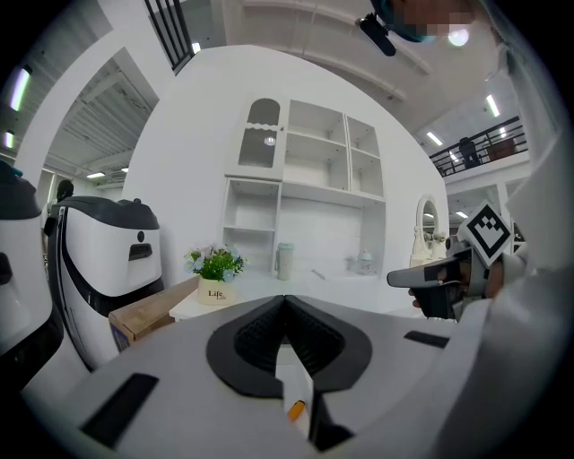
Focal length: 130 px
The z-distance from the camera to pixel column 359, row 224 is 988 mm.
From the viewpoint of this photo, pixel column 278, row 144 is 665 mm away.
The z-distance from the camera to pixel column 258, row 112 is 664 mm.
distance from pixel column 371, row 264 to pixel column 258, row 112 is roughly 1233 mm
From where the picture was taken, pixel column 395, row 185 is about 1065 mm away.
The camera sees pixel column 371, row 264 at a depth of 833 mm.
